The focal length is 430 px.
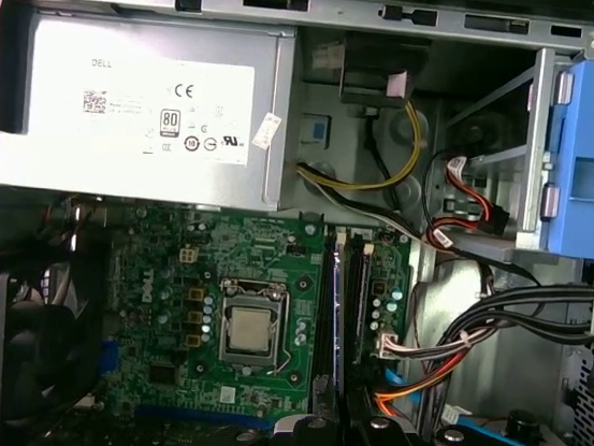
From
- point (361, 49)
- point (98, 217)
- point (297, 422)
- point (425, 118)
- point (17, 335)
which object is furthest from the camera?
point (425, 118)

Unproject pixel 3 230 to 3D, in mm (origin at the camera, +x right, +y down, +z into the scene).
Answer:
(-150, 4, 221)

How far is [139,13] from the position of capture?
0.186m

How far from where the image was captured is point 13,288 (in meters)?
0.201

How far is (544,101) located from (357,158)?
0.172 meters

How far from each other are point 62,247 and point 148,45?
14.6cm

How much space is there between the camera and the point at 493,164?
0.809 feet

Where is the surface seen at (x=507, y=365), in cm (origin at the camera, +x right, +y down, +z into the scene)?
(17.7, 12.0, 34.7)

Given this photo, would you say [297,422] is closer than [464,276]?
Yes

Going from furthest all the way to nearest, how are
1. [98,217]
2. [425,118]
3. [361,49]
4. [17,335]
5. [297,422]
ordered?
[425,118] → [98,217] → [17,335] → [361,49] → [297,422]

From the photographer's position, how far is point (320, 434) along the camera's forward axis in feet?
0.343

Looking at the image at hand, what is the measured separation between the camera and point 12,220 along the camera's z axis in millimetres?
227

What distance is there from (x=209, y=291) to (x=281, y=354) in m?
0.074

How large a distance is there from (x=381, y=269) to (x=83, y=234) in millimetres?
215

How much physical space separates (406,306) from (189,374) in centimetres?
18.1

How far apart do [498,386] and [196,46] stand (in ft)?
1.124

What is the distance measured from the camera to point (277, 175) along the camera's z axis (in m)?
0.188

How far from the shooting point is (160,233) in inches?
13.22

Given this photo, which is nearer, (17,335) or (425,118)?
(17,335)

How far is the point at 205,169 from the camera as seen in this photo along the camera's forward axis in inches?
7.46

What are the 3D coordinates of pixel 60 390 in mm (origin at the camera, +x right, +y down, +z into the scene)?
(-139, 99, 252)

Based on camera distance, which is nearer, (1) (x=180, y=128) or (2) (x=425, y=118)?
(1) (x=180, y=128)

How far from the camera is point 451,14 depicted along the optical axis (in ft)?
0.567
